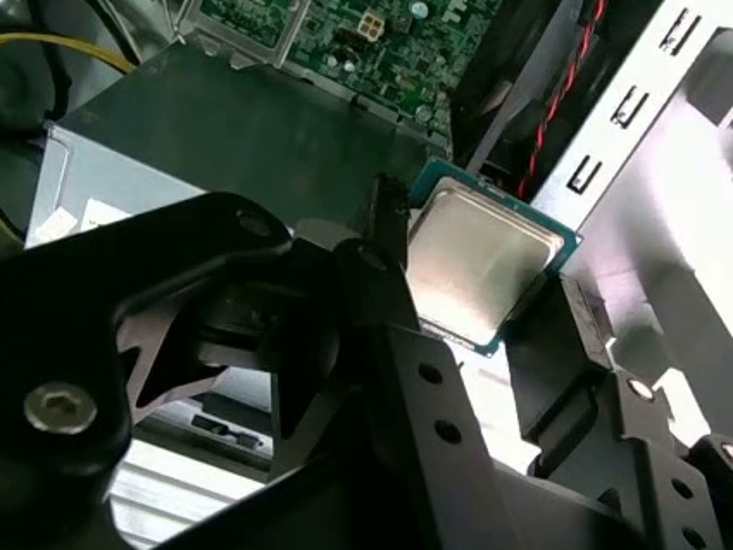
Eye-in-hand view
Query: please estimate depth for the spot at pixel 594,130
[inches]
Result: 7.3 in.
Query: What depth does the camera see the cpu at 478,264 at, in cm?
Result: 15.2 cm.
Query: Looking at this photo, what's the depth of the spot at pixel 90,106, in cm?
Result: 23.5 cm.
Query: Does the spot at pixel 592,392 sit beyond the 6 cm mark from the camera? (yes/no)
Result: Yes.
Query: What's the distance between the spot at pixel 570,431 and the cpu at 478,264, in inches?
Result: 1.7 in.
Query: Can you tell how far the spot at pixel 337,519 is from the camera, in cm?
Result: 7.3 cm.
